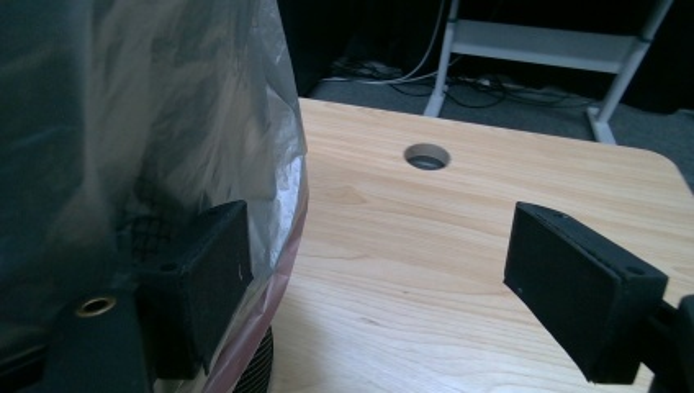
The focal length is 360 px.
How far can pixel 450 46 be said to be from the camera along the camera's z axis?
5.311 ft

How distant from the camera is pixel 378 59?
210.7 centimetres

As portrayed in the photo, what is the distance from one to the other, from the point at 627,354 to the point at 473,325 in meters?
0.186

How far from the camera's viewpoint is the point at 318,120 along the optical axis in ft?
1.446

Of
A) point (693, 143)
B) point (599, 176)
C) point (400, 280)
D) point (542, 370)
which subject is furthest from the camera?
point (693, 143)

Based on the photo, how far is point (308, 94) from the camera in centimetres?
182.1

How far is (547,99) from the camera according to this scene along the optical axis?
180.0 centimetres

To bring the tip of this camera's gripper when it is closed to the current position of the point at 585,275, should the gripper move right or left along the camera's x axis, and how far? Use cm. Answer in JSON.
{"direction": "right", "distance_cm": 3.9}

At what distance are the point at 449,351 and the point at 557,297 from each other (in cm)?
16.8

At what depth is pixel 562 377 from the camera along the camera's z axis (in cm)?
21.5

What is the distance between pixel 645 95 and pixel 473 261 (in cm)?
201.9

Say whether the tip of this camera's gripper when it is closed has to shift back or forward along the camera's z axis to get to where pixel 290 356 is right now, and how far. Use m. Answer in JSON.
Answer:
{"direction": "forward", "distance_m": 0.114}

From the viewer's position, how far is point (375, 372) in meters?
0.218

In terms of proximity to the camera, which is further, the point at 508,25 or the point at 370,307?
the point at 508,25

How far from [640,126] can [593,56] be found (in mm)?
458

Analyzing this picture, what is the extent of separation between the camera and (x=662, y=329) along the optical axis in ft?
0.204

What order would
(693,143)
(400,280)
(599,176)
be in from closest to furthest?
(400,280) < (599,176) < (693,143)

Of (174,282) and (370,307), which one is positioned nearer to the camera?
(174,282)

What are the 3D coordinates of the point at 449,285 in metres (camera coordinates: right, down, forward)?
(0.076, 0.067, 0.264)

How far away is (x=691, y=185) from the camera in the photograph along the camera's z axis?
4.364ft

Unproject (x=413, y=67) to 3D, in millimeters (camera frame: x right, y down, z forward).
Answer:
(370, -710, 1968)

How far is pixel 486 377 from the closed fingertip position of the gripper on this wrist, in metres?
0.166

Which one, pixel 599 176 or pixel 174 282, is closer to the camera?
pixel 174 282

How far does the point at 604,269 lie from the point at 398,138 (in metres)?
0.354

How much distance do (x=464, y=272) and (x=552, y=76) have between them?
1.953m

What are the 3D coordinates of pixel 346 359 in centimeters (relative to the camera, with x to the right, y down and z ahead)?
(0.0, 10.3, 22.5)

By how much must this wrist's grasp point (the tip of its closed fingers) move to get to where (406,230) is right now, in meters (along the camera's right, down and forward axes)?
(0.043, 0.023, 0.193)
